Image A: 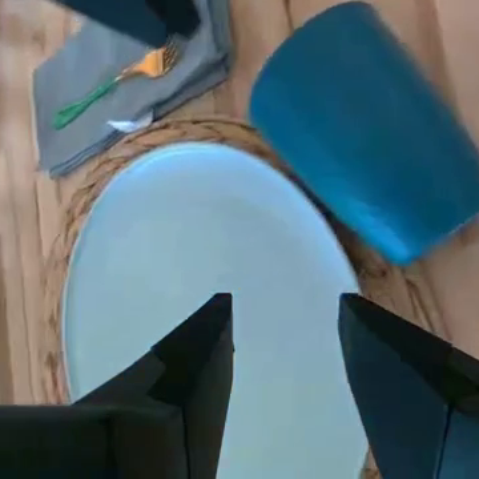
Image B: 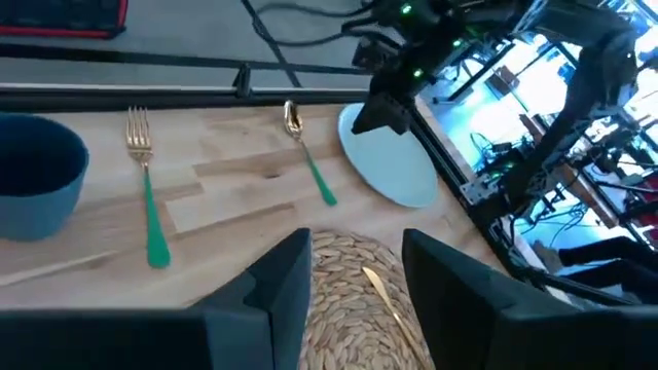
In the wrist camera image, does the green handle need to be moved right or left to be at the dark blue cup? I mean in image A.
right
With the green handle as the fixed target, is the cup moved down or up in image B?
down
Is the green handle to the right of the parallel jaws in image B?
nope
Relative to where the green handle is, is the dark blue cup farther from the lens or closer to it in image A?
closer
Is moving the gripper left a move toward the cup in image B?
yep
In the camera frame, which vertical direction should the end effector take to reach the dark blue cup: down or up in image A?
up
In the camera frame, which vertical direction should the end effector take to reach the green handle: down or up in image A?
up
